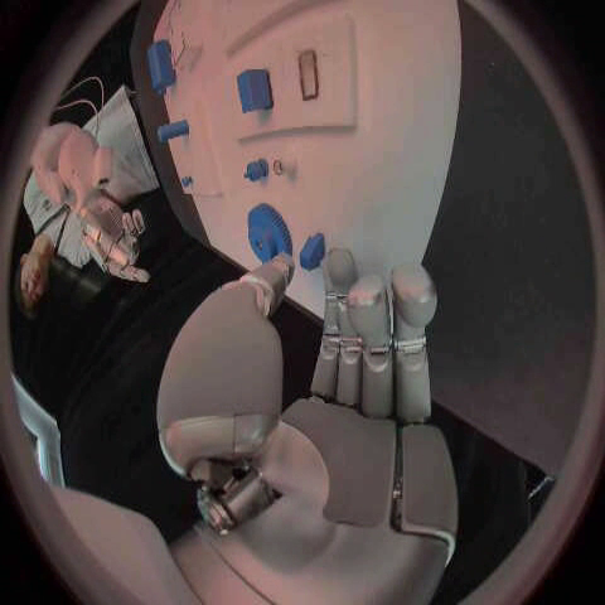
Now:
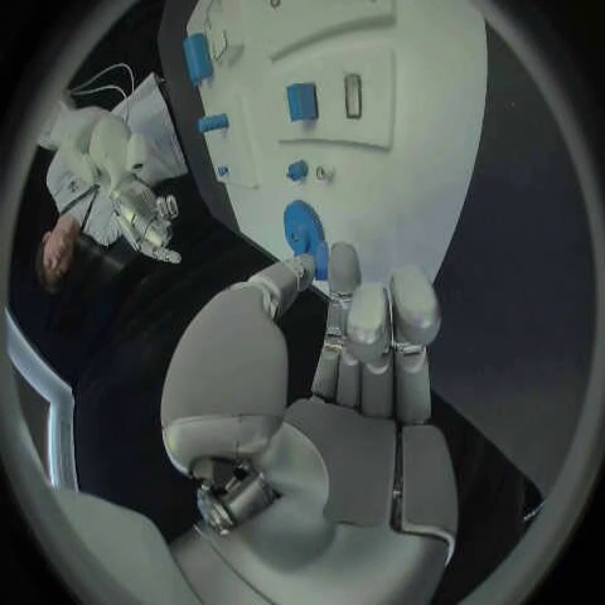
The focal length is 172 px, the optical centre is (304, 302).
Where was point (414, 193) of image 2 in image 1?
[386, 177]
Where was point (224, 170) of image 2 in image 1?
[188, 180]
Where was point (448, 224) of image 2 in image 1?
[429, 209]
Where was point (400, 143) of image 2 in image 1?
[366, 119]
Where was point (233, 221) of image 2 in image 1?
[203, 234]
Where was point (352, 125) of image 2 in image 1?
[310, 107]
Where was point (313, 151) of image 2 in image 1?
[271, 146]
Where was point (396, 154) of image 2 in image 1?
[362, 133]
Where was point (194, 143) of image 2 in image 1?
[161, 153]
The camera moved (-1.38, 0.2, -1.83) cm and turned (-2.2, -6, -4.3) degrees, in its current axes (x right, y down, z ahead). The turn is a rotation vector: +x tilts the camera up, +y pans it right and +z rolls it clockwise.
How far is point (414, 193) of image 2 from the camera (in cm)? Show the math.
Match in image 1: (386, 177)
Lens distortion: too large to triangulate
Estimated depth ≈ 9.3 cm
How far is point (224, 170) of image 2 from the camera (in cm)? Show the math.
Match in image 1: (188, 180)
Lens distortion: too large to triangulate
Estimated depth ≈ 22.5 cm
